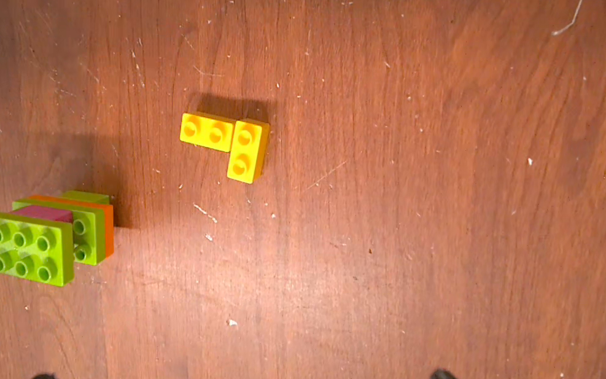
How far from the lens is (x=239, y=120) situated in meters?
0.246

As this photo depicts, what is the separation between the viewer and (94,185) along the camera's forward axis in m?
0.273

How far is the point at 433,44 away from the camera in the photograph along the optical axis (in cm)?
22.3

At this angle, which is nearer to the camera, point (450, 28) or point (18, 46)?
point (450, 28)

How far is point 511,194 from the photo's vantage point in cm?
23.3

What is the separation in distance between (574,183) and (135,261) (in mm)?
262

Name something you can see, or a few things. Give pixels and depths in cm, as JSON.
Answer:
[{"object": "bench", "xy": [439, 121], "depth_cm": 23.0}]

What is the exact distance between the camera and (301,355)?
0.273 m

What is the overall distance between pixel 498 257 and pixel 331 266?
0.291 feet

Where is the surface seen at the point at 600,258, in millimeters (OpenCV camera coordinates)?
(146, 31, 233)

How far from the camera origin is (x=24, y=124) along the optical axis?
0.274 m

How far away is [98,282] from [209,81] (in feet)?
0.532

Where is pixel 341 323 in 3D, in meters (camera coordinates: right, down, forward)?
(0.021, 0.075, 0.263)

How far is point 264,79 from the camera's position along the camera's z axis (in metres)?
0.239

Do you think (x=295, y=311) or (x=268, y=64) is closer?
(x=268, y=64)

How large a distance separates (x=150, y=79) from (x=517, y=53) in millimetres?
205

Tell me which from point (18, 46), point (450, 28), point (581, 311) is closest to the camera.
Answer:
point (450, 28)

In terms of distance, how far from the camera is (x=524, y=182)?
231 millimetres
